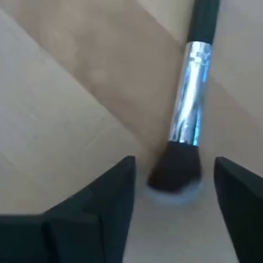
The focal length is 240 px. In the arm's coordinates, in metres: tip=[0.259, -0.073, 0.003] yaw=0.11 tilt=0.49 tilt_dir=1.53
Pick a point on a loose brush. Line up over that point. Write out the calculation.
Loose brush: pixel (188, 109)
Going straight down, the gripper lands at: (177, 172)
Offset right in the picture ≈ 0.004 m
Offset up in the picture ≈ 0.028 m
Picture right, in the arm's axes = (cos(yaw), sin(yaw)) = (cos(0.11), sin(0.11)) = (0.994, 0.110)
Picture up, in the arm's axes = (-sin(yaw), cos(yaw)) = (-0.110, 0.994)
Move = offset right * picture right + offset up * picture up = 0.004 * (0.994, 0.110) + 0.028 * (-0.110, 0.994) = (0.001, 0.028) m
Goal = tip + move = (0.259, -0.073) + (0.001, 0.028) = (0.260, -0.045) m
Length of the move = sqrt(0.001^2 + 0.028^2) = 0.028 m
Already lined up (within 0.02 m)? 0.028 >= 0.02, so no
